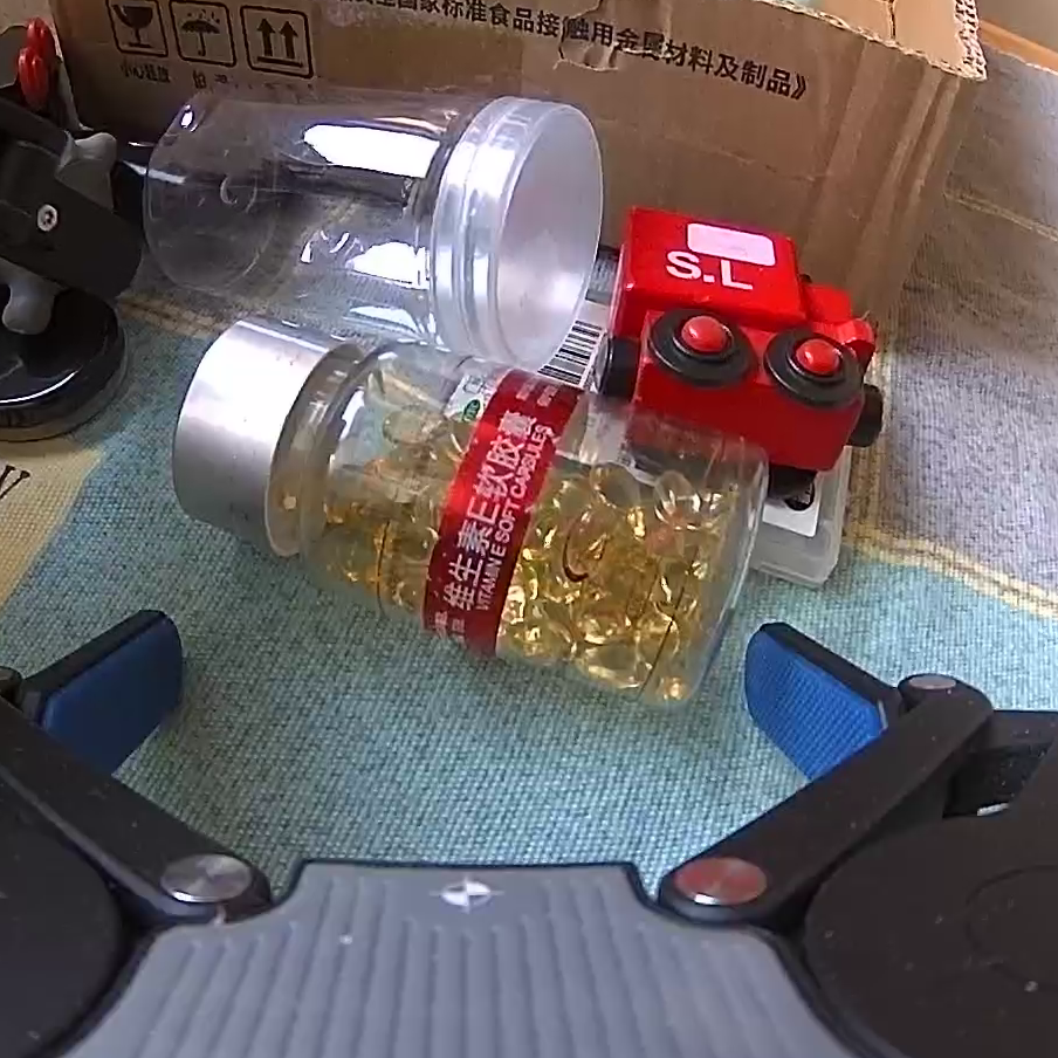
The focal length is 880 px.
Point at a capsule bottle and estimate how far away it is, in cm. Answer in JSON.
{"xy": [496, 513], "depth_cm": 12.7}
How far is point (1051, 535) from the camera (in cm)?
16.8
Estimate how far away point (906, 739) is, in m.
0.07
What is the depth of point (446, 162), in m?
0.15
